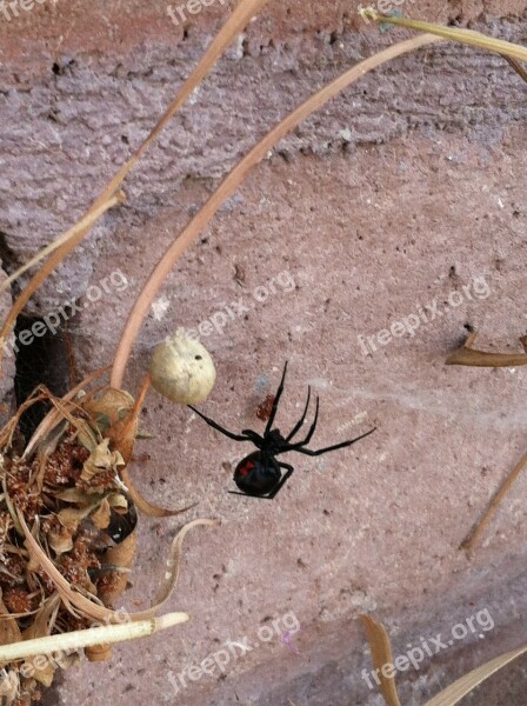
Q1. How wide do my fingers need to spread to hold the black widow spider in meters? Digits only.
A1. 0.028

Q2. Say the depth of the brown twig near x=231, y=190. (in meters) Digits only.
A2. 0.240

Q3. Figure out the length of the brown twig near x=231, y=190. (in meters) Digits only.
A3. 0.077

